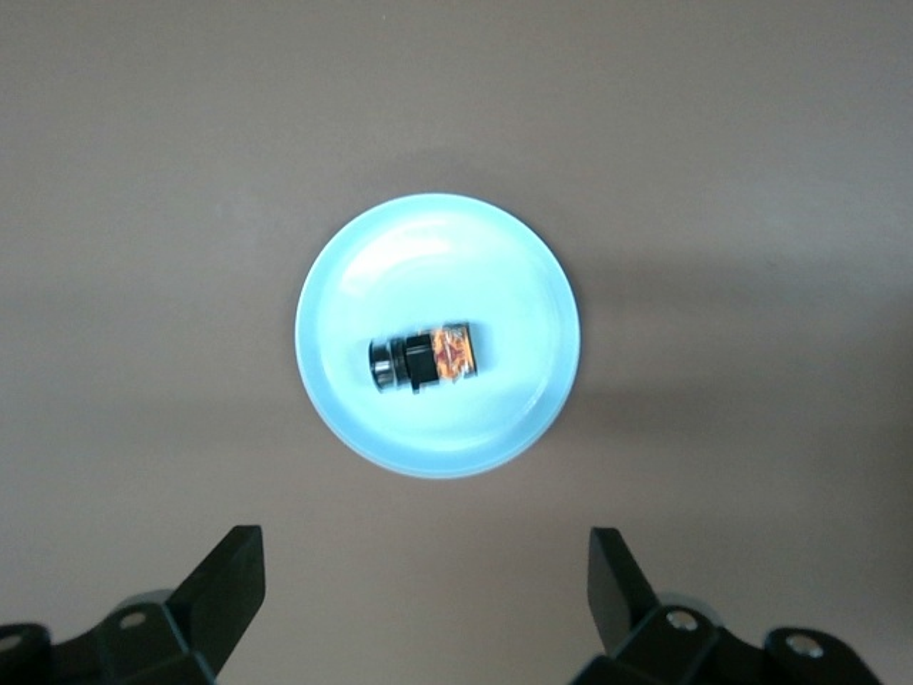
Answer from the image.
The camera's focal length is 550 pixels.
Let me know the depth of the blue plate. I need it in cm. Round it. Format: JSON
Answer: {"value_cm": 36}
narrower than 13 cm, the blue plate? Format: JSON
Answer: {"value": false}
